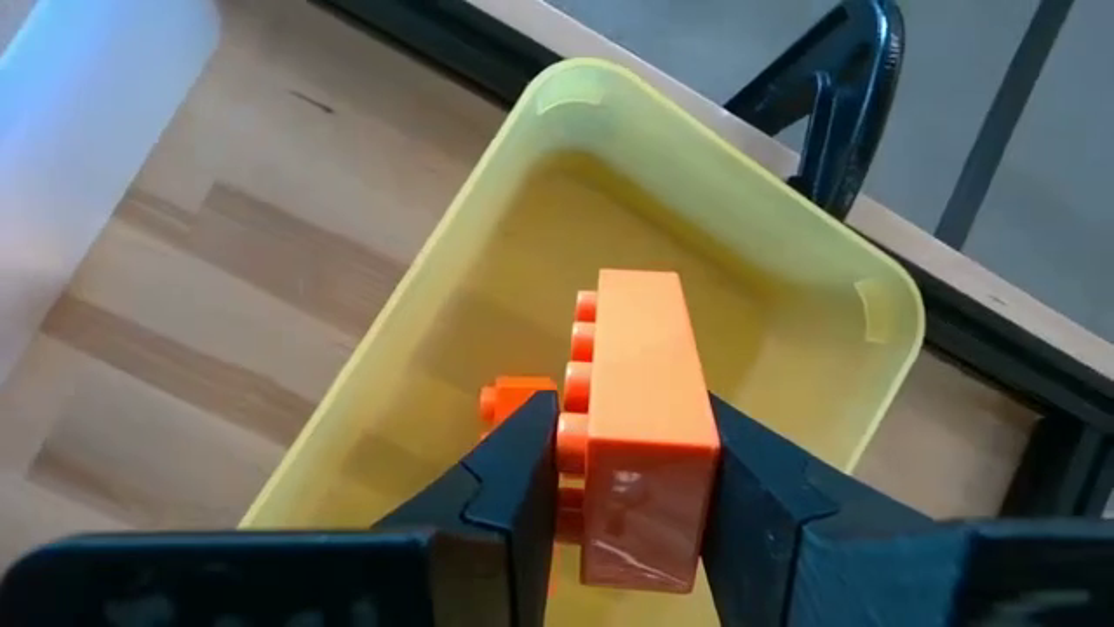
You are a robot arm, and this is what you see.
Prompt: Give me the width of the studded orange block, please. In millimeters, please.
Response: About 24 mm

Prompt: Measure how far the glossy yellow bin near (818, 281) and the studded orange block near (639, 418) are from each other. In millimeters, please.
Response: About 125 mm

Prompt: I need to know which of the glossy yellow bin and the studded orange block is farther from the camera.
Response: The glossy yellow bin

